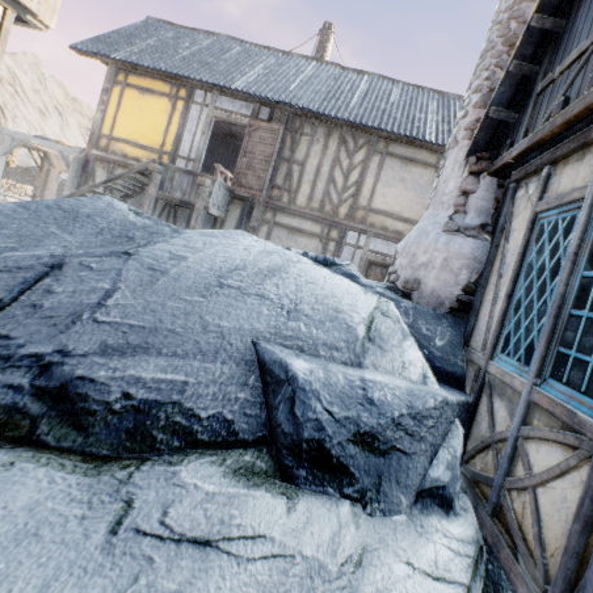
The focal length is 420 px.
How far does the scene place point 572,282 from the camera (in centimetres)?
277

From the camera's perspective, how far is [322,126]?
41.6ft

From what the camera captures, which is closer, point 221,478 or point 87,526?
point 87,526

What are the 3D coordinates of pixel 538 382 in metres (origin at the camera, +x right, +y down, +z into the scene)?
(1.65, 0.58, 2.85)

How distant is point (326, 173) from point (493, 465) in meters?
10.9

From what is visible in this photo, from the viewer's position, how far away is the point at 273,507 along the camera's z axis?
2249 millimetres

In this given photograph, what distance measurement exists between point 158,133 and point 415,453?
13.2 meters

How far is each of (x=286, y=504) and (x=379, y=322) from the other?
1924 millimetres

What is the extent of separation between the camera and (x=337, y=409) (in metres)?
2.77

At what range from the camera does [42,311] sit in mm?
2761

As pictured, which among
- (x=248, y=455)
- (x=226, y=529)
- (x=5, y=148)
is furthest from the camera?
(x=5, y=148)

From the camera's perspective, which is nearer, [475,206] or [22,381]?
[22,381]

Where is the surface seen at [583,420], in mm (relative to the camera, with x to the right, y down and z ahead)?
(1540, 659, 2259)

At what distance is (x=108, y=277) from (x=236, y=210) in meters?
10.4

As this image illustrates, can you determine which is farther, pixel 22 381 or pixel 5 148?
pixel 5 148

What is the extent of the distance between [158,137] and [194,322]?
12060mm

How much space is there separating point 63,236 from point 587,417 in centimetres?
371

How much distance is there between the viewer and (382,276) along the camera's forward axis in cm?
1280

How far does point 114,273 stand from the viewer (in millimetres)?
3074

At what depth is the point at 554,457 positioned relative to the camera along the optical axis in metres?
2.47

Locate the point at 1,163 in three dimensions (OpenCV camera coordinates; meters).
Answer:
(-9.92, -4.53, 14.12)

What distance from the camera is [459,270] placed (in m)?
4.64

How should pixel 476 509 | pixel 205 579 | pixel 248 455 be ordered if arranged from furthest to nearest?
pixel 476 509 > pixel 248 455 > pixel 205 579
